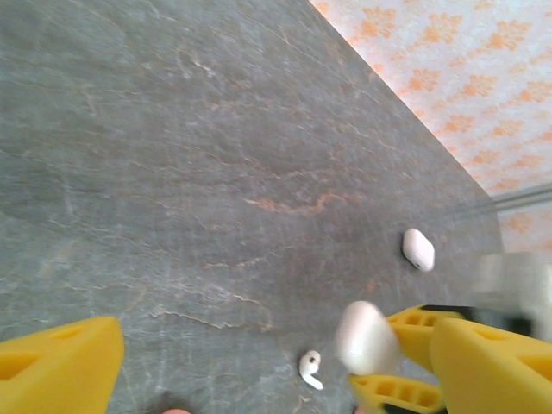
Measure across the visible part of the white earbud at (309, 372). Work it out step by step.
Real span ~ 2.8 cm
Opposite edges: (308, 351), (311, 385)
Span in pixels = sqrt((311 - 308)**2 + (385 - 351)**2) = 34 px
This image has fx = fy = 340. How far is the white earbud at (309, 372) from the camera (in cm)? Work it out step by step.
Distance = focal length * real span / span in pixels = 340 * 2.8 / 34 = 28.0 cm
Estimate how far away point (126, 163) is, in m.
0.222
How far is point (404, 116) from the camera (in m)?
0.568
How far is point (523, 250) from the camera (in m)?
0.808
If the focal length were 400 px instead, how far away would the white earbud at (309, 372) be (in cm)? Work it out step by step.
Distance = focal length * real span / span in pixels = 400 * 2.8 / 34 = 32.9 cm
